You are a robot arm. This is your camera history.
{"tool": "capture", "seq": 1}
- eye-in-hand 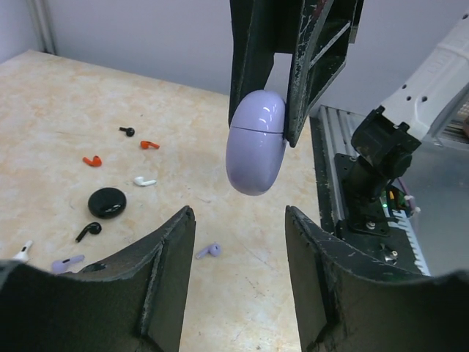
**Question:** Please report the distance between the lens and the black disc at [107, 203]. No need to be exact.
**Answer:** 15 inches.

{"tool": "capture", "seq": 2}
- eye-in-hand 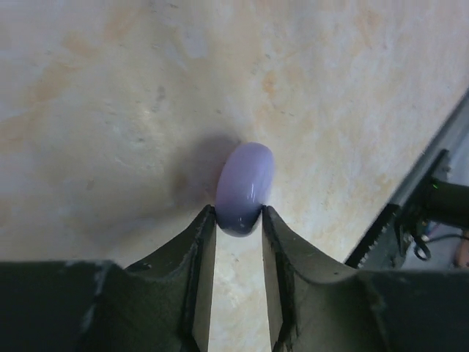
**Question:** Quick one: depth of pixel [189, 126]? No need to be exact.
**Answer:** 5 inches.

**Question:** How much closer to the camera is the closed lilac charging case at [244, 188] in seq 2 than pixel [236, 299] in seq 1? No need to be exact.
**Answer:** 8 inches.

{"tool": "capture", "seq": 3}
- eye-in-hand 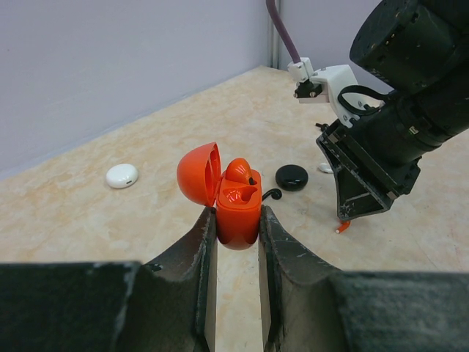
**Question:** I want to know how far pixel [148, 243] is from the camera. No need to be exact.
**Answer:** 14 inches.

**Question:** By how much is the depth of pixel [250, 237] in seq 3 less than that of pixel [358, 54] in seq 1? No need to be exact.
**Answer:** 21 inches.

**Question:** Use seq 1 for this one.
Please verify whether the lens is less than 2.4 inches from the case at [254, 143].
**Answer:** No.

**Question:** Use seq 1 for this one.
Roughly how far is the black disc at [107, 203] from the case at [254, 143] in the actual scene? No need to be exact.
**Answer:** 13 inches.

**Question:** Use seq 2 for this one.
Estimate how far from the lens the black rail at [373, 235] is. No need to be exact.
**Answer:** 14 inches.

